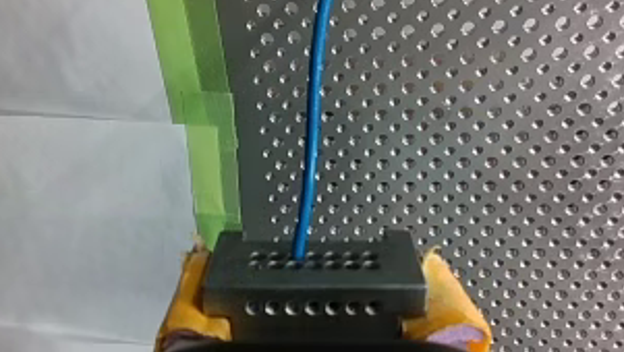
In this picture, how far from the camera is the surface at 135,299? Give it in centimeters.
58.8 cm
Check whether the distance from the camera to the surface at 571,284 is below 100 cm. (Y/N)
Y
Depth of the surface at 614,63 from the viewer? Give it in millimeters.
425 mm
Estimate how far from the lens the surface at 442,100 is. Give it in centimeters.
45.3 cm
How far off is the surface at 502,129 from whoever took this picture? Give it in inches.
18.0 in
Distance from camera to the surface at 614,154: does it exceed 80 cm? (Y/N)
N
